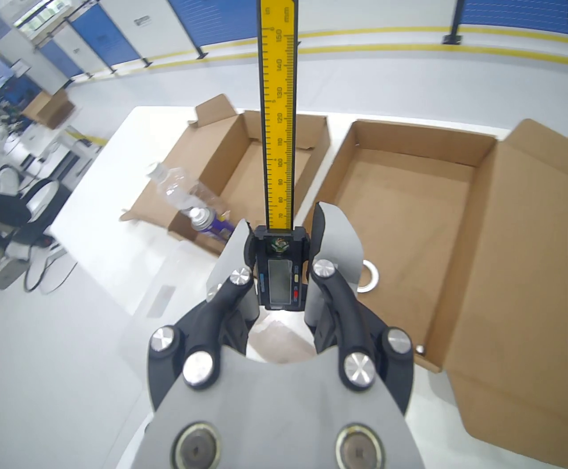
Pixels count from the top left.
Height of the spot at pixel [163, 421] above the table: 30.3 cm
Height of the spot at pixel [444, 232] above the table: 0.0 cm
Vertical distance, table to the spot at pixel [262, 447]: 29.8 cm
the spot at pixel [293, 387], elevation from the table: 28.9 cm
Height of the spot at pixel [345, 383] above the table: 28.5 cm
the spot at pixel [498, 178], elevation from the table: 6.8 cm
